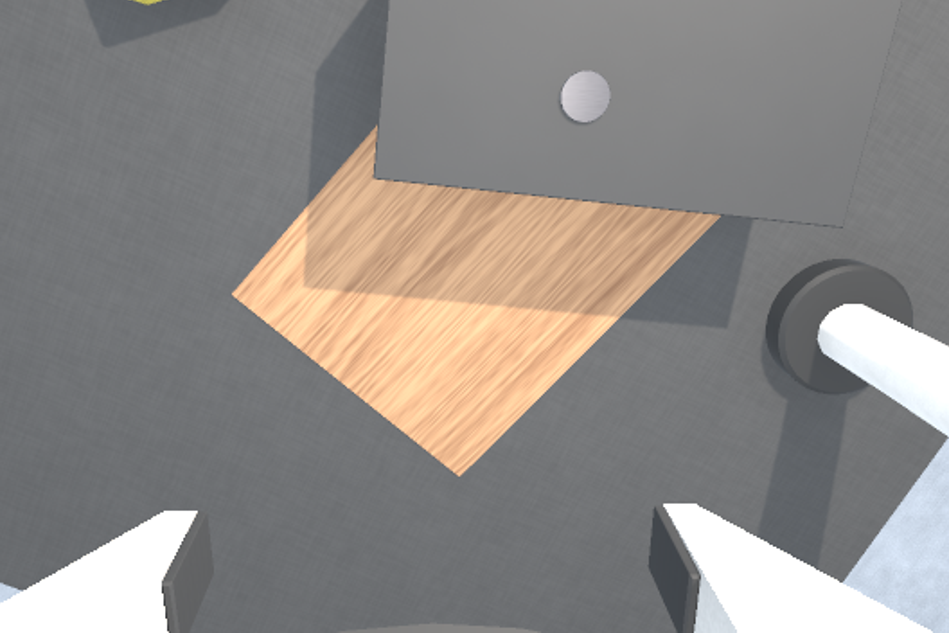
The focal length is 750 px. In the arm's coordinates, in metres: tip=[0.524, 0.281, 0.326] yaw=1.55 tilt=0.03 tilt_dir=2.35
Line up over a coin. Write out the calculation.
Coin: at (585, 96)
Where the gripper would land: (414, 200)
Offset right in the picture ≈ 0.083 m
Offset up in the picture ≈ 0.065 m
Picture right, in the arm's axes = (cos(yaw), sin(yaw)) = (cos(1.55), sin(1.55)) = (0.021, 1.000)
Picture up, in the arm's axes = (-sin(yaw), cos(yaw)) = (-1.000, 0.021)
Move = offset right * picture right + offset up * picture up = 0.083 * (0.021, 1.000) + 0.065 * (-1.000, 0.021) = (-0.063, 0.084) m
Goal = tip + move = (0.524, 0.281) + (-0.063, 0.084) = (0.461, 0.365) m
Distance to move = sqrt((-0.063)^2 + 0.084^2) = 0.105 m
Already lined up (within 0.02 m)? 0.105 >= 0.02, so no
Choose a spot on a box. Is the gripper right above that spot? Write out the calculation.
Box: at (674, 76)
Where the gripper would land: (414, 200)
Offset right in the picture ≈ 0.126 m
Offset up in the picture ≈ 0.074 m
Picture right, in the arm's axes = (cos(yaw), sin(yaw)) = (cos(1.55), sin(1.55)) = (0.021, 1.000)
Picture up, in the arm's axes = (-sin(yaw), cos(yaw)) = (-1.000, 0.021)
Move = offset right * picture right + offset up * picture up = 0.126 * (0.021, 1.000) + 0.074 * (-1.000, 0.021) = (-0.071, 0.128) m
Goal = tip + move = (0.524, 0.281) + (-0.071, 0.128) = (0.453, 0.409) m
Distance to move = sqrt((-0.071)^2 + 0.128^2) = 0.146 m
Lined up (within 0.02 m)? 0.146 >= 0.02, so no
